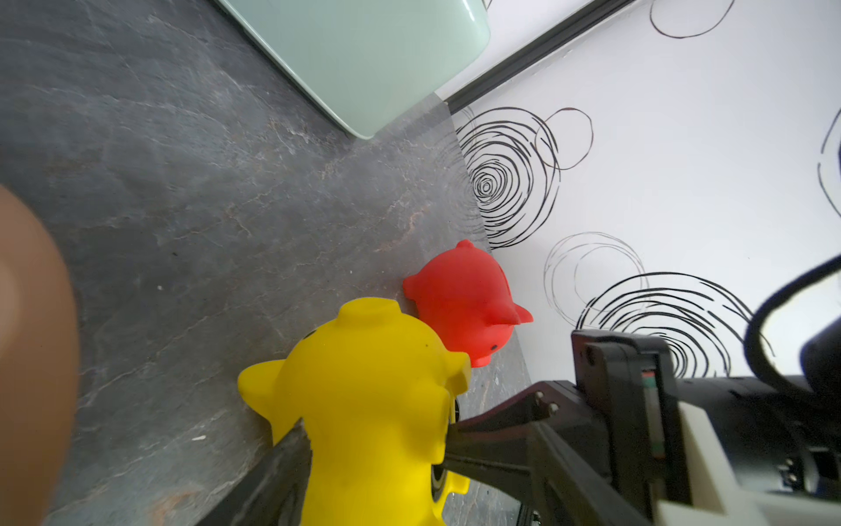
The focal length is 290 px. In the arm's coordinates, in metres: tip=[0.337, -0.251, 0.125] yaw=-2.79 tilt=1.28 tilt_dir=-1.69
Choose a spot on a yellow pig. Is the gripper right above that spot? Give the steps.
Yellow pig: pixel (363, 400)
Spot straight below the gripper: (316, 437)
Error right in the image: about 0.008 m
Error up in the image: about 0.012 m
Image right, in the arm's axes = (cos(yaw), sin(yaw)) = (cos(-2.79), sin(-2.79)) = (-0.939, -0.344)
Image up, in the arm's axes = (-sin(yaw), cos(yaw)) = (0.344, -0.939)
Move = error right * image right + error up * image up = 0.008 * (-0.939, -0.344) + 0.012 * (0.344, -0.939) = (-0.003, -0.014) m
Goal = tip + move = (0.337, -0.251) + (-0.003, -0.014) = (0.334, -0.265) m
Distance to move = sqrt((-0.003)^2 + (-0.014)^2) = 0.014 m
Lined up (within 0.02 m)? 0.014 < 0.02, so yes
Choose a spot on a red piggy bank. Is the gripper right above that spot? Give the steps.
Red piggy bank: pixel (460, 300)
Spot straight below the gripper: (316, 437)
Error right in the image: about 0.148 m
Error up in the image: about 0.114 m
Image right, in the arm's axes = (cos(yaw), sin(yaw)) = (cos(-2.79), sin(-2.79)) = (-0.939, -0.344)
Image up, in the arm's axes = (-sin(yaw), cos(yaw)) = (0.344, -0.939)
Move = error right * image right + error up * image up = 0.148 * (-0.939, -0.344) + 0.114 * (0.344, -0.939) = (-0.100, -0.158) m
Goal = tip + move = (0.337, -0.251) + (-0.100, -0.158) = (0.237, -0.409) m
Distance to move = sqrt((-0.100)^2 + (-0.158)^2) = 0.187 m
Lined up (within 0.02 m)? 0.187 >= 0.02, so no
